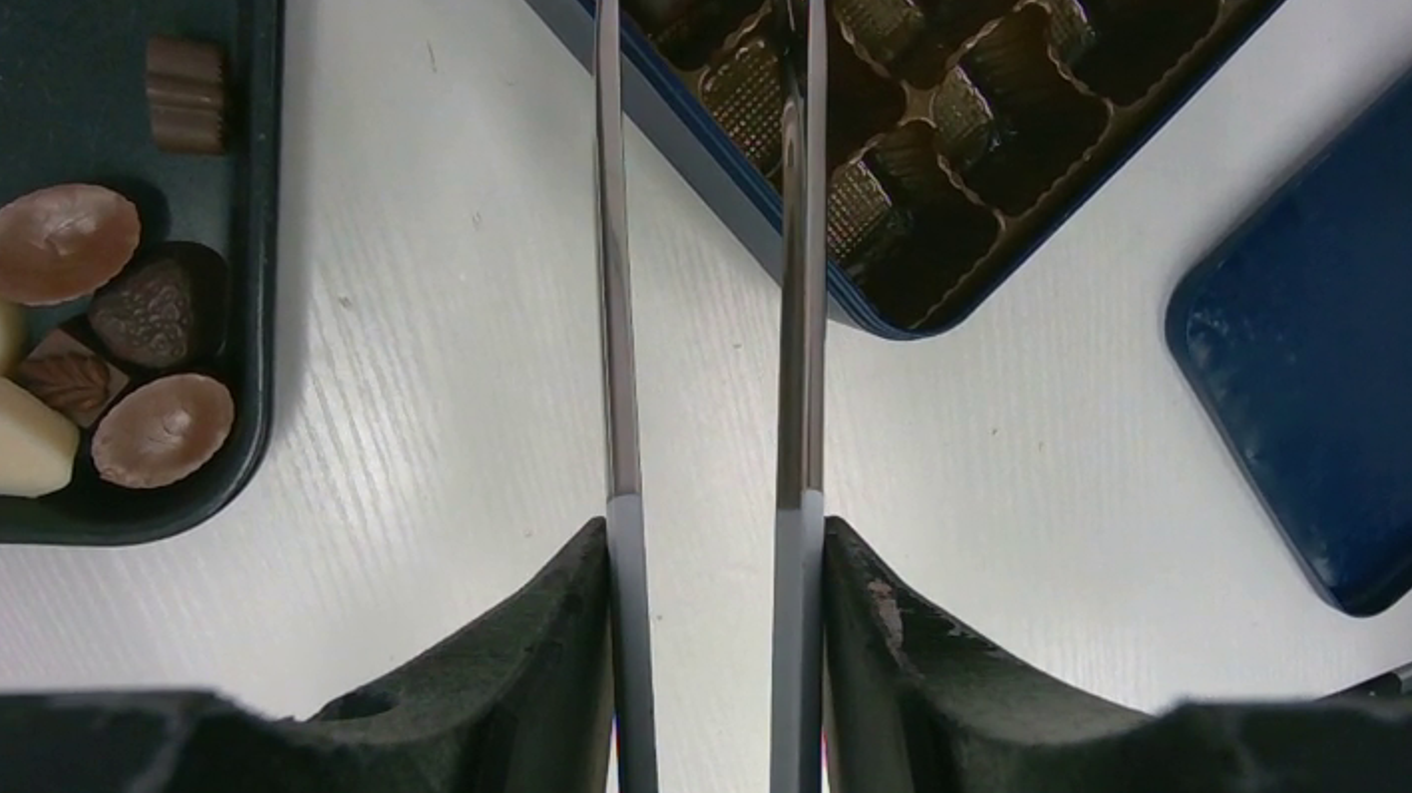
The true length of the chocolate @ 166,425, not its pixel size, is 3.6 centimeters.
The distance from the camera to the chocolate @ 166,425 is 22.0 centimeters.
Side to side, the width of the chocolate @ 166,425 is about 2.5 centimeters.
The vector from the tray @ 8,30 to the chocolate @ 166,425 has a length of 10.0 centimeters.
